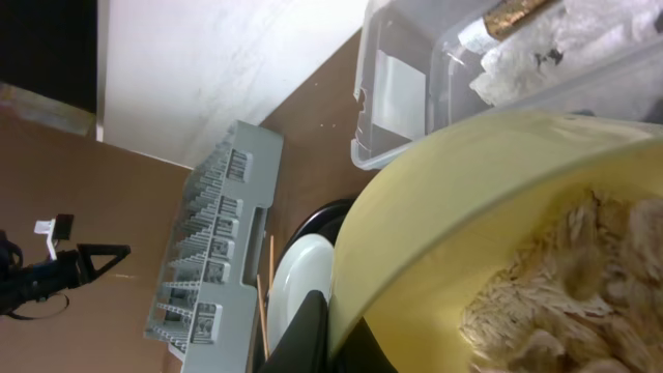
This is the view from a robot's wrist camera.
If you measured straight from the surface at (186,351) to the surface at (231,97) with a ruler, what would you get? 54.5 cm.
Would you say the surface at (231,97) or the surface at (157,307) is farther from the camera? The surface at (157,307).
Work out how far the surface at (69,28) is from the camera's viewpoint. 68.6 cm.
